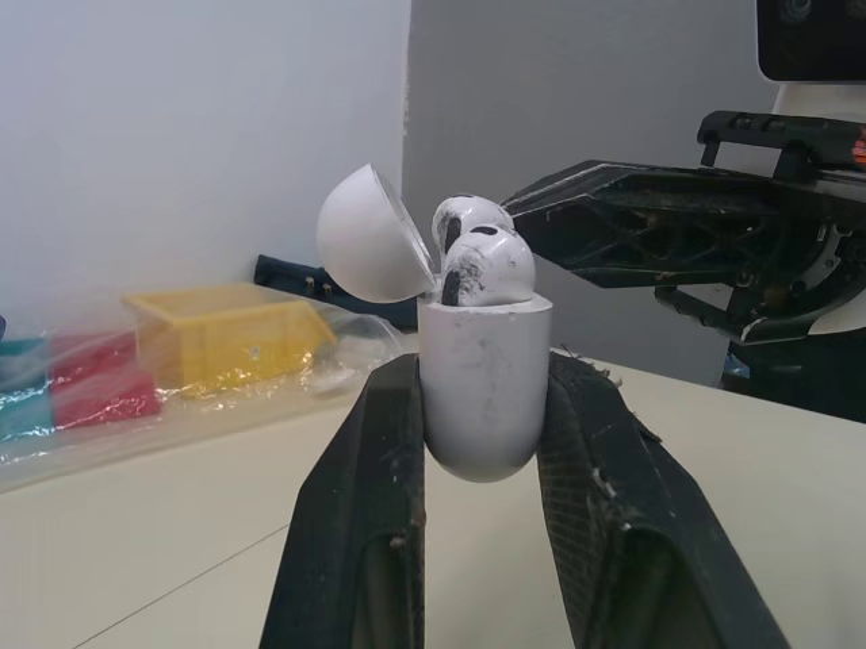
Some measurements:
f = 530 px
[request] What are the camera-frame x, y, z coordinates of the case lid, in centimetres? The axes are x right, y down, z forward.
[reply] [-1.0, -1.4, 8.3]
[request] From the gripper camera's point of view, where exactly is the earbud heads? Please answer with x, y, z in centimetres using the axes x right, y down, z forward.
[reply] [0.6, -1.2, 7.9]
